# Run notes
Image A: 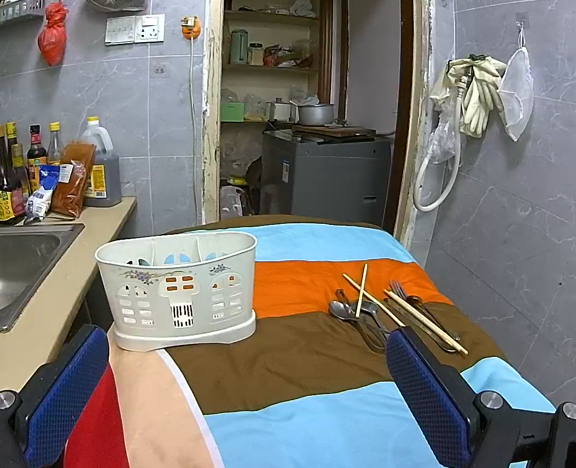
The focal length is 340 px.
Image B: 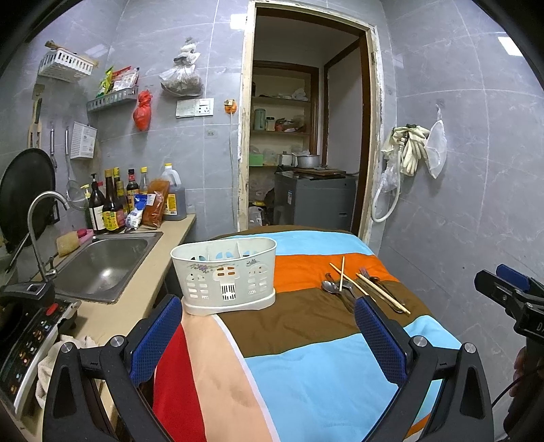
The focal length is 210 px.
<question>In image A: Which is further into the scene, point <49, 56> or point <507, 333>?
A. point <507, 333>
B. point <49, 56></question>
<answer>A. point <507, 333></answer>
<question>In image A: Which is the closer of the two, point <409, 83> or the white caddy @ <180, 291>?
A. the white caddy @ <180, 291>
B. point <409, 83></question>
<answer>A. the white caddy @ <180, 291></answer>
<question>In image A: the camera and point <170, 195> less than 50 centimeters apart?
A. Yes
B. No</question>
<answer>B. No</answer>
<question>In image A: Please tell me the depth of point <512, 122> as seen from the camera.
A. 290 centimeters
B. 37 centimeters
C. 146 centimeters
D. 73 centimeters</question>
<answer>D. 73 centimeters</answer>
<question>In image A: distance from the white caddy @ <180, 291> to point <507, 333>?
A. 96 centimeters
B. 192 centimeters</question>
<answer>A. 96 centimeters</answer>
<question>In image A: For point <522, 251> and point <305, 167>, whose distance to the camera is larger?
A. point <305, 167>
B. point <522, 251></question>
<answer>A. point <305, 167></answer>
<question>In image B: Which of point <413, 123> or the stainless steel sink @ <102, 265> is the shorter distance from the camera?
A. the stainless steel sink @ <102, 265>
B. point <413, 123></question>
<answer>A. the stainless steel sink @ <102, 265></answer>
